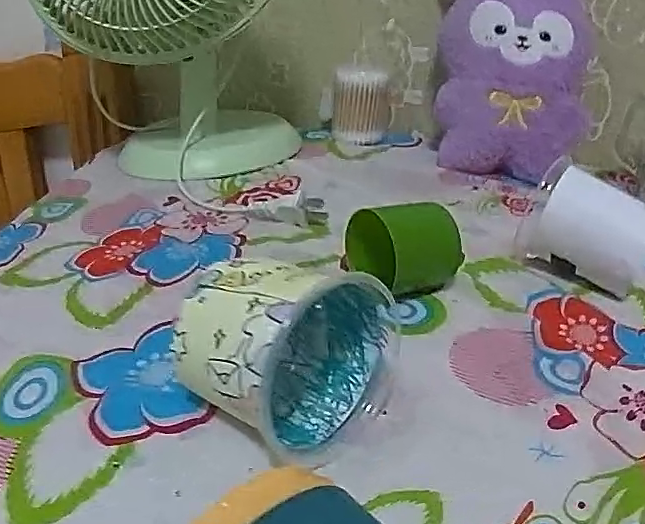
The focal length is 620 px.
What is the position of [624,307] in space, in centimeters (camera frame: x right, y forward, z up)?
(18.7, 35.5, -2.0)

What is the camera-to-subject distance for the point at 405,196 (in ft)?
1.61

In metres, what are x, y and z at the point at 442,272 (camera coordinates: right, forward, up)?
(0.067, 0.344, -0.005)

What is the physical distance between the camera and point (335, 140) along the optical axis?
0.63m

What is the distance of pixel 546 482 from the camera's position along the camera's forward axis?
0.23 m

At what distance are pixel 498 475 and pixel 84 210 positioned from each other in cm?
39.0

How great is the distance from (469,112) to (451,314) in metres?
0.26

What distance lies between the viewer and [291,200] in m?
0.43

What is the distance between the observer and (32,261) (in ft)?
1.34

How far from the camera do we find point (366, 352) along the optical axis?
26.1 cm

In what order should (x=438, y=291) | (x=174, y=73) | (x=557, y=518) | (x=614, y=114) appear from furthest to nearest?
1. (x=174, y=73)
2. (x=614, y=114)
3. (x=438, y=291)
4. (x=557, y=518)

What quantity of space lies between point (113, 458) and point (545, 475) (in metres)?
0.18

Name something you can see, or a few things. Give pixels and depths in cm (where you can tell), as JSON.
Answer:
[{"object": "green cup", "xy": [405, 246], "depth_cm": 32.4}, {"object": "clear cup", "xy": [293, 361]}, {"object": "white cup", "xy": [598, 226], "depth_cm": 34.6}]

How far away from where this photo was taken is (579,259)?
1.173 ft

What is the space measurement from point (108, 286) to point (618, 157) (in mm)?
518

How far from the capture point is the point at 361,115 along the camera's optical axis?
60.7 centimetres

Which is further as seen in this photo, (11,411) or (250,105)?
(250,105)

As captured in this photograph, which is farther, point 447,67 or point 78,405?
point 447,67
